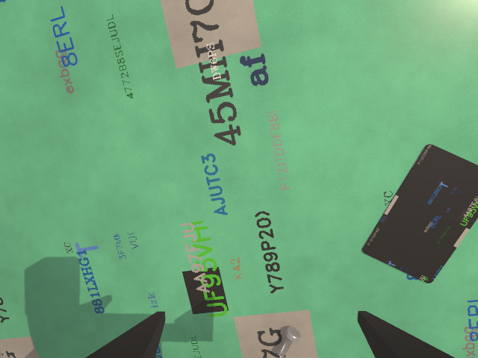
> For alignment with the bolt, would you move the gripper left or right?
From what I can see, right.
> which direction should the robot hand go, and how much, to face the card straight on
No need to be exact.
Shift 12 cm to the right and 1 cm up.
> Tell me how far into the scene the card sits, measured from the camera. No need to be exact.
19 cm from the camera.
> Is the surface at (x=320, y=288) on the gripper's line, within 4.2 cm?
no
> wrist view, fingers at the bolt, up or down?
Move down in the image.
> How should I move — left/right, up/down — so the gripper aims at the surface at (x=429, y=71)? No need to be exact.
Shift 11 cm to the right and 10 cm up.
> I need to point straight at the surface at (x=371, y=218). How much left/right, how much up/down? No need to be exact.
Needs 9 cm to the right and 0 cm up to point at the surface at (x=371, y=218).
